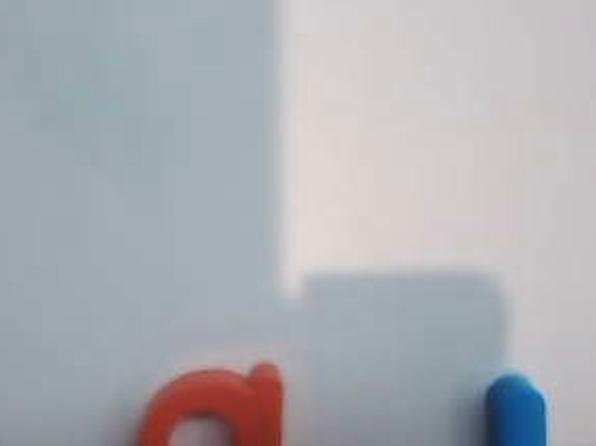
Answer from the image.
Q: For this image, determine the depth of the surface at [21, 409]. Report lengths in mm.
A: 133 mm
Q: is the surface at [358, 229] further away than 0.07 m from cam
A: Yes
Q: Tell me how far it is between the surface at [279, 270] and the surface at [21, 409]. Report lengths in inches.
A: 1.7 in
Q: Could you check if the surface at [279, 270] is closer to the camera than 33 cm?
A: Yes
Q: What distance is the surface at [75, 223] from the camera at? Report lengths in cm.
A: 13.1 cm
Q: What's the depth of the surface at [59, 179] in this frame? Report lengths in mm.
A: 130 mm
